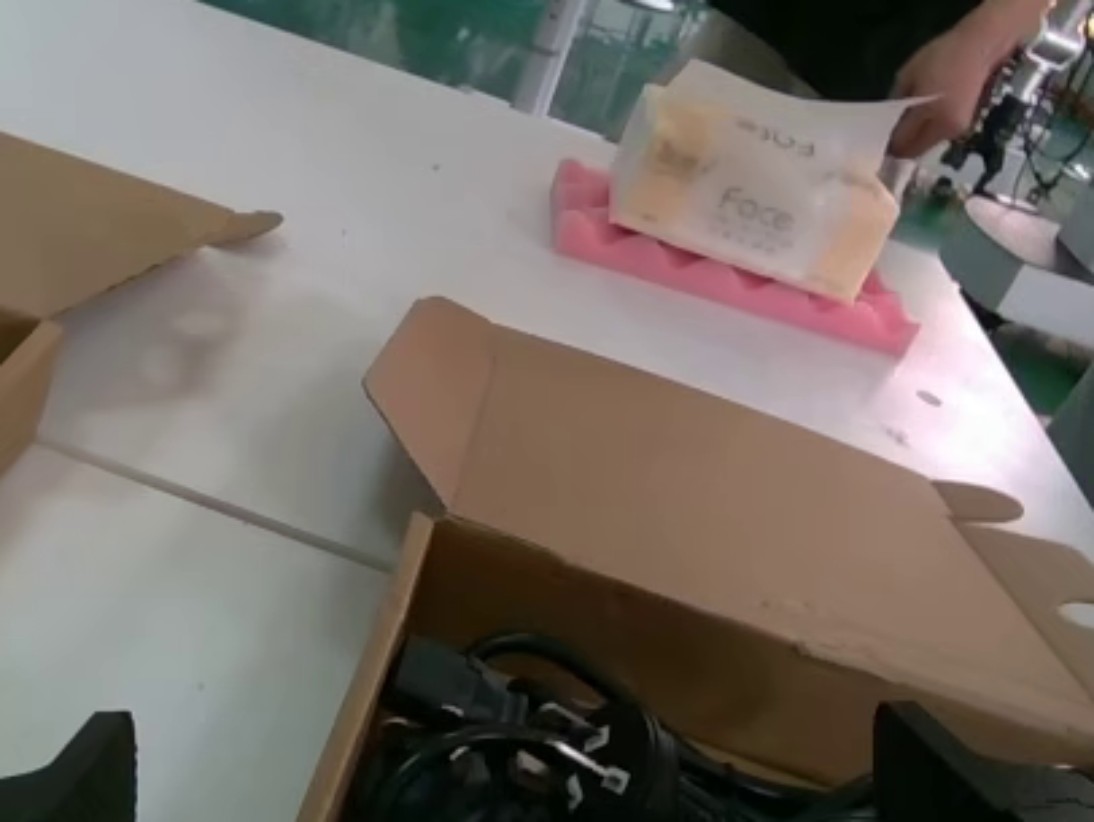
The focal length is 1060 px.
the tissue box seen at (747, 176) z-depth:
621mm
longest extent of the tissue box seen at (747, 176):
166mm
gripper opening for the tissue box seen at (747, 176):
102mm
